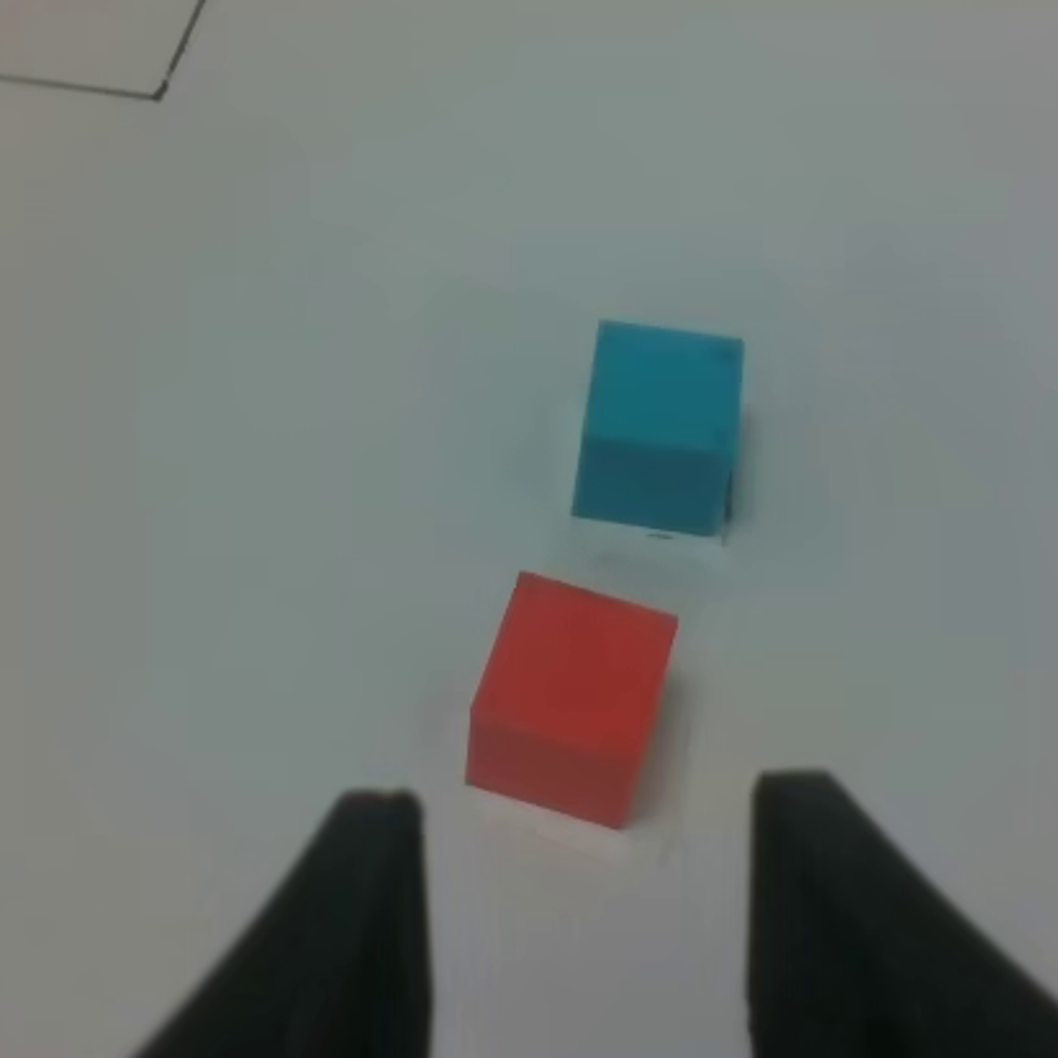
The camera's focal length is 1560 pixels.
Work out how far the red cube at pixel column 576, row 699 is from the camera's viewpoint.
36.3 centimetres.
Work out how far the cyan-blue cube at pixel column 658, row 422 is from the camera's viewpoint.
41.1 centimetres.
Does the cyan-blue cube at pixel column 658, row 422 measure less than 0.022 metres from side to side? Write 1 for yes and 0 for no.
0
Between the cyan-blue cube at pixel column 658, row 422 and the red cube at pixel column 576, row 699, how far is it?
8.5 centimetres.
